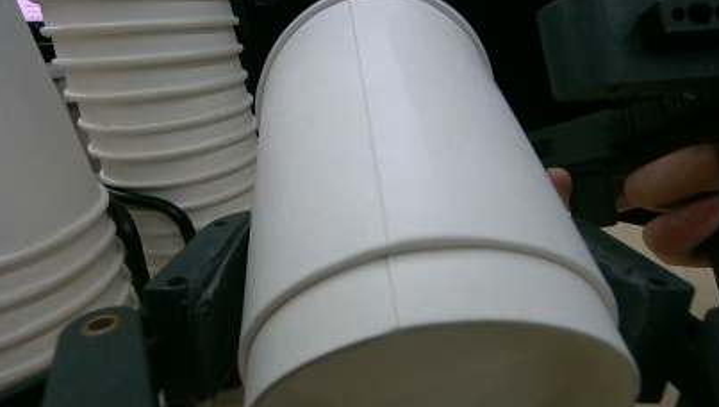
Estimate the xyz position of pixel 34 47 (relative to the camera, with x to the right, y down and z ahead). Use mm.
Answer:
(-112, -54, 134)

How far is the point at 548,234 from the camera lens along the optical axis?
0.186ft

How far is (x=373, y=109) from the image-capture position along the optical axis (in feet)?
0.224

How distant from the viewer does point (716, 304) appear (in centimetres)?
28.6

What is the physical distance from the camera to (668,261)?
0.499ft

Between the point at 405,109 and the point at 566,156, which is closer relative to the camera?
the point at 405,109

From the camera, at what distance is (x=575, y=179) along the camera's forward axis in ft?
0.557

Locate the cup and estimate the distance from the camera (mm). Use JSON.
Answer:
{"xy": [414, 215], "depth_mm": 53}

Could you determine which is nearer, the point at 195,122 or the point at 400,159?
the point at 400,159

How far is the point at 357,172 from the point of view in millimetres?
60

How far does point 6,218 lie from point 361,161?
12.4 cm

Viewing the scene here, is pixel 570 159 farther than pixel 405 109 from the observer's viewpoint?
Yes

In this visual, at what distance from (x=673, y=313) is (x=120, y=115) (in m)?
0.202

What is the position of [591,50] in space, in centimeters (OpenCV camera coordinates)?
(4.7, -3.1, 7.8)

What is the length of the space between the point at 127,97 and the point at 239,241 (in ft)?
0.404

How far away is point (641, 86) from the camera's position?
8.0 cm

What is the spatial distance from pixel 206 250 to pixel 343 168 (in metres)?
0.037

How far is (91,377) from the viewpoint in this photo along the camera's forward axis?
5.1cm
